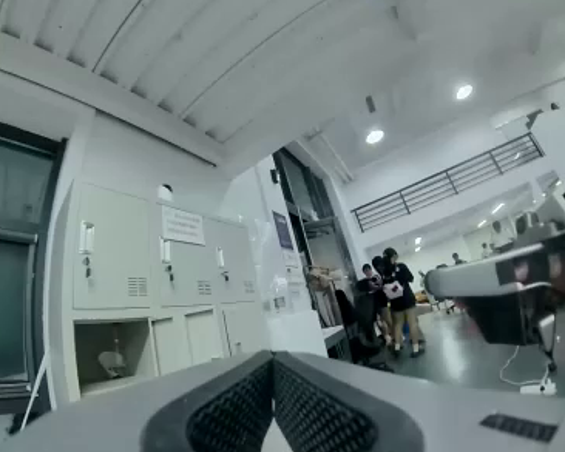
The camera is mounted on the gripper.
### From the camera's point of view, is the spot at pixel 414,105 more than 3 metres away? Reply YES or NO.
YES

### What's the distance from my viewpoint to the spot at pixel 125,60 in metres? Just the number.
1.14

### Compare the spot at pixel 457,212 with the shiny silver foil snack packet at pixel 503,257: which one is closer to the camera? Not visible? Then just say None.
None

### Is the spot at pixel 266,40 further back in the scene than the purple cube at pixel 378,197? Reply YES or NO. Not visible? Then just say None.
None

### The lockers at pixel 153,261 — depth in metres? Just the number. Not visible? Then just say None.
0.76

